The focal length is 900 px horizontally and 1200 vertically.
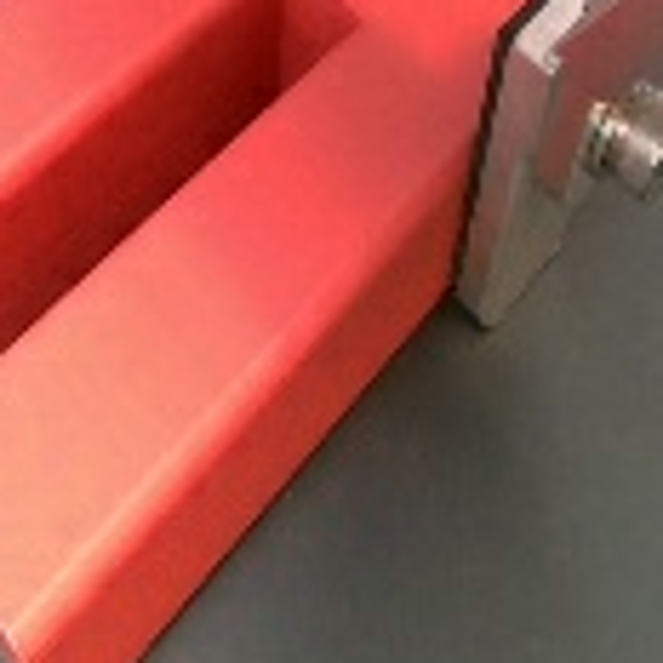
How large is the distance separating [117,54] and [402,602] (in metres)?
0.072

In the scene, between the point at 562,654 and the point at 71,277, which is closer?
the point at 562,654

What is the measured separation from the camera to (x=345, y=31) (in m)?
0.142

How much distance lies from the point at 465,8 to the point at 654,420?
2.15 inches

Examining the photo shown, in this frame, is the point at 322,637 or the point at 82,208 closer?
the point at 322,637

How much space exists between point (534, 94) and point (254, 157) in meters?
0.038

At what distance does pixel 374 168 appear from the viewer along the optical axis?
125mm

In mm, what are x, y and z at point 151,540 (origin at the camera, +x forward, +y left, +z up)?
(103, 21, -18)

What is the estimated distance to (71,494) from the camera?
101 millimetres

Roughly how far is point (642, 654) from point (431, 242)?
4.9cm

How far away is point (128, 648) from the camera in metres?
0.108

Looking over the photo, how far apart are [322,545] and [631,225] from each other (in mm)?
66

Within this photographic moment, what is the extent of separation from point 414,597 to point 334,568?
0.035ft

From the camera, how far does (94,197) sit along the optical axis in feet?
0.443

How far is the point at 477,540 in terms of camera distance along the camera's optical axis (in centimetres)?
12.0

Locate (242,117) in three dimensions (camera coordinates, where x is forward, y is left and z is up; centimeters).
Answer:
(15.9, 1.6, 2.9)

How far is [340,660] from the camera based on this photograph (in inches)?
4.42

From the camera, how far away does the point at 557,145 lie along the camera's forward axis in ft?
0.390

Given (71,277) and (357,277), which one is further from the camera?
(71,277)

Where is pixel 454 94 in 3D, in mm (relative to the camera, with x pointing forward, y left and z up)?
(132, -18, 26)

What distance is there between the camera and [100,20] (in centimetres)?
13.4
